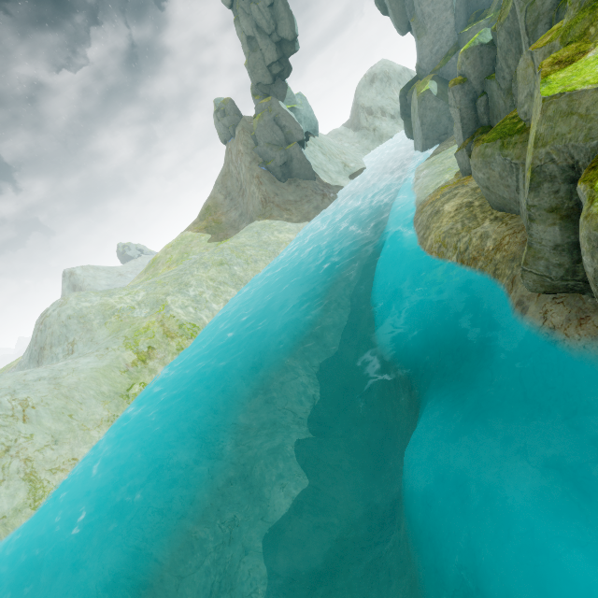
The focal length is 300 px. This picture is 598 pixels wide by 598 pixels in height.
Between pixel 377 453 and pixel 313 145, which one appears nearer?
pixel 377 453

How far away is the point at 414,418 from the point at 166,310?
20447mm

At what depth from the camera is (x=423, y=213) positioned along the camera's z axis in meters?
16.5

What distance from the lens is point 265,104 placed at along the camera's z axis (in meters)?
38.5

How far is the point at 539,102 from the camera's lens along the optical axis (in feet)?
18.8

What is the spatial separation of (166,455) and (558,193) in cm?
1965

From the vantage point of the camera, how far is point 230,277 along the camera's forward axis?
28.3 meters

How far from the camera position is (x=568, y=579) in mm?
5059

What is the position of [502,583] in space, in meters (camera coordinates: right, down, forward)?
(4.19, 5.87, 6.17)

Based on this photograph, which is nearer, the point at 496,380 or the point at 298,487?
the point at 496,380

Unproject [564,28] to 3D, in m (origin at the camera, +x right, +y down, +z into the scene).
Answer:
(5.65, -5.75, 6.36)

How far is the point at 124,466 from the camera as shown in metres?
16.3

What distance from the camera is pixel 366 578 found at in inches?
431

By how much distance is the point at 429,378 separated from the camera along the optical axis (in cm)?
1239

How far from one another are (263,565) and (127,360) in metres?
15.7

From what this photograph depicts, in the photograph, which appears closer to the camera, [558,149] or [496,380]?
[558,149]

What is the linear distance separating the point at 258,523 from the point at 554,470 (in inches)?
503

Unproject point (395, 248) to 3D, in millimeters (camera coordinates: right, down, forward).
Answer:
(6014, -3167, 18594)

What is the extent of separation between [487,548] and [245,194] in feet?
139

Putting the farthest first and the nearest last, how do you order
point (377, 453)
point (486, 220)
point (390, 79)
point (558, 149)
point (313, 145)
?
1. point (390, 79)
2. point (313, 145)
3. point (377, 453)
4. point (486, 220)
5. point (558, 149)

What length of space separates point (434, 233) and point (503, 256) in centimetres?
419

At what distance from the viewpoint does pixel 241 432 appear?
18266mm

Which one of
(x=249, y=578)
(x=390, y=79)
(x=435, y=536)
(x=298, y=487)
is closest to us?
(x=435, y=536)
